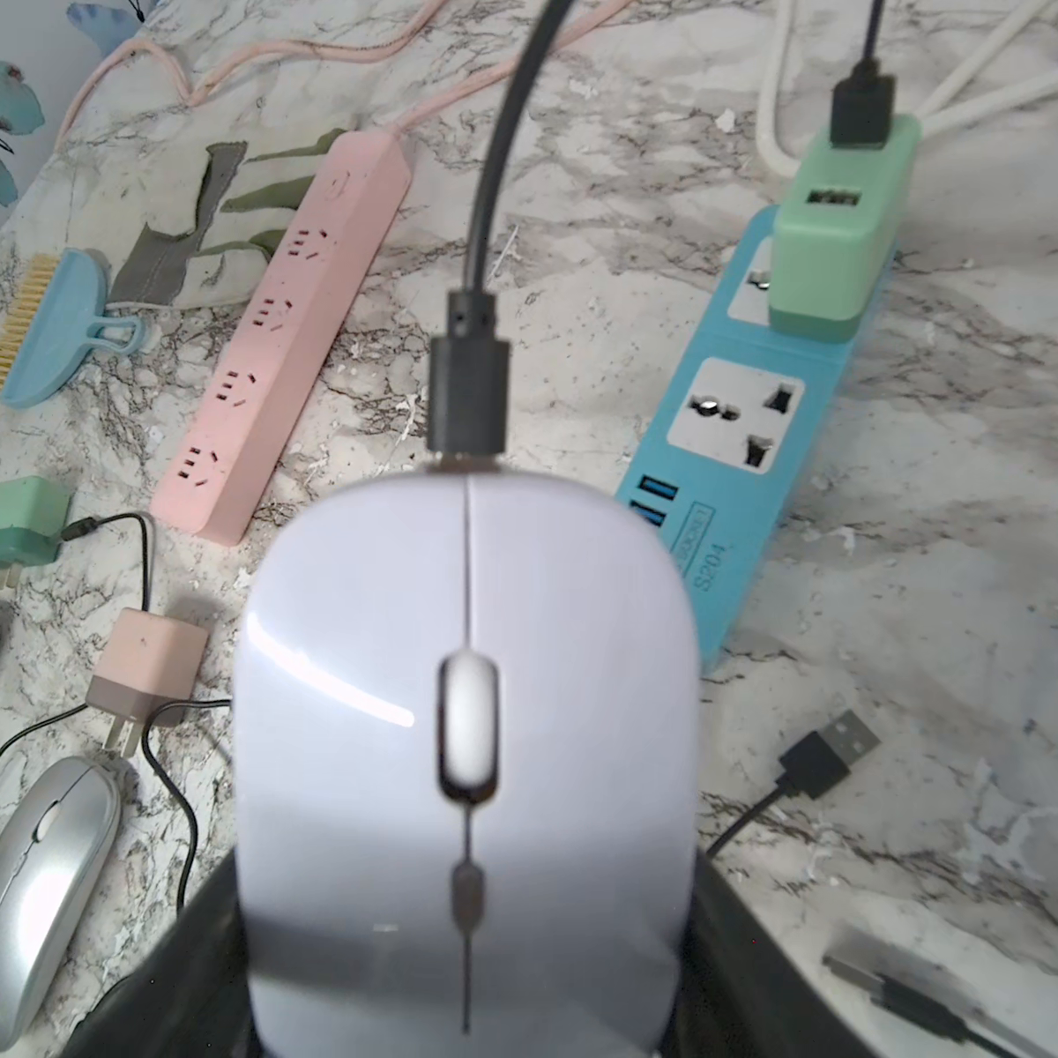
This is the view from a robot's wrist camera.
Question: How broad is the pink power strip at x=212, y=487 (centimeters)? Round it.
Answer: ~5 cm

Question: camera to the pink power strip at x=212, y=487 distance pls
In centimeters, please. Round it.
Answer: ~29 cm

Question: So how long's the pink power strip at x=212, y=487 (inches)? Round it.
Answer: ~9 in

